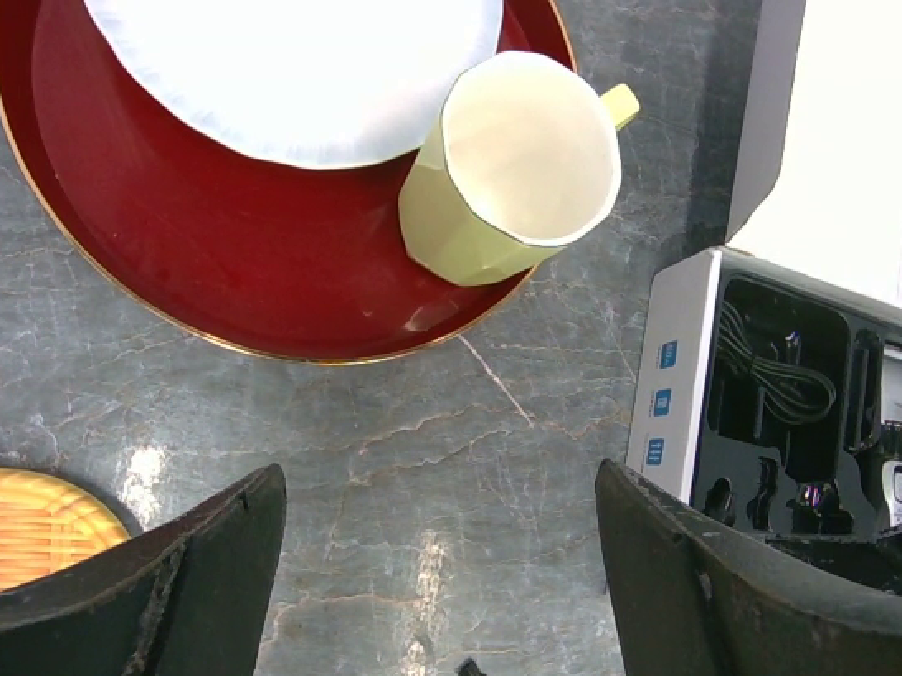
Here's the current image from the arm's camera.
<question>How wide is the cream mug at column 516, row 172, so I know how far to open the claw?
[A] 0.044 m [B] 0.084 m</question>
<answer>[B] 0.084 m</answer>
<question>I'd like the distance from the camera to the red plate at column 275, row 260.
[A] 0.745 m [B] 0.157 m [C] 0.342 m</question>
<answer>[C] 0.342 m</answer>
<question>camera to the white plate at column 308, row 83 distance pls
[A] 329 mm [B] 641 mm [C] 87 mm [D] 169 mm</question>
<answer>[A] 329 mm</answer>
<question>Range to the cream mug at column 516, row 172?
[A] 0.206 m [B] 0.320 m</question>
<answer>[B] 0.320 m</answer>
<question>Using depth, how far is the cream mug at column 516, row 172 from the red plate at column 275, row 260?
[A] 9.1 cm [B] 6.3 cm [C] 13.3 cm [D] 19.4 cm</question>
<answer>[C] 13.3 cm</answer>
